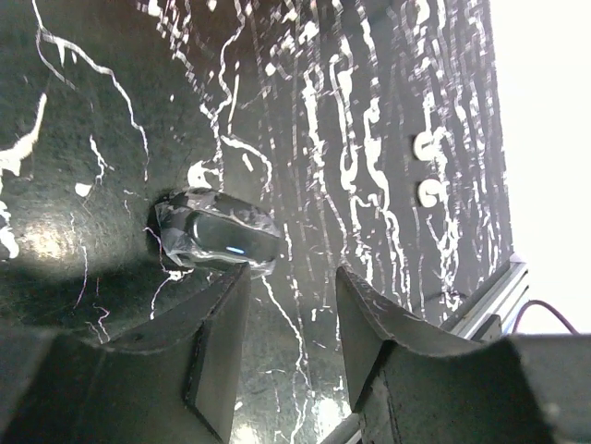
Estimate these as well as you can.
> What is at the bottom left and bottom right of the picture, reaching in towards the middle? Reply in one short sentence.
They are the two black fingers of a gripper.
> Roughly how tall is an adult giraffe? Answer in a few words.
About 4 to 6 metres
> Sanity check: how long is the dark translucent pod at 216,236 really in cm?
6.3
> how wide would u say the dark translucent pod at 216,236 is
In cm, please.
3.7
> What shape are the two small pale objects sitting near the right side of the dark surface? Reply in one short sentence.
They are small and roundish.
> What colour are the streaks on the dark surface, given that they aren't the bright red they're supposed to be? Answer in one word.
White
